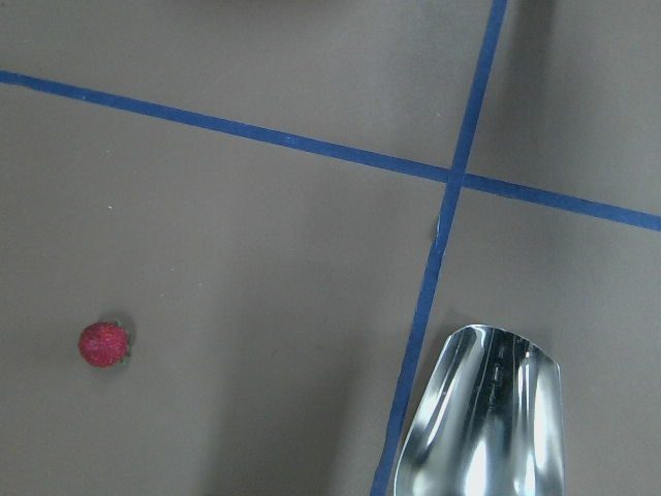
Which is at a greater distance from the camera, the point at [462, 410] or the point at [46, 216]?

That's the point at [46, 216].

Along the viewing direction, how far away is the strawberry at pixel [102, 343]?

It's 32.3 centimetres away.

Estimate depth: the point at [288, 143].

The depth is 35.0 centimetres.

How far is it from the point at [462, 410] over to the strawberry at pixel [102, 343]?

About 24.2 centimetres apart.

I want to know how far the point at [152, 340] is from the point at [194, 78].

Straight line: 19.8 centimetres.

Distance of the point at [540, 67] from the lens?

The camera is 33.7 centimetres from the point at [540, 67].

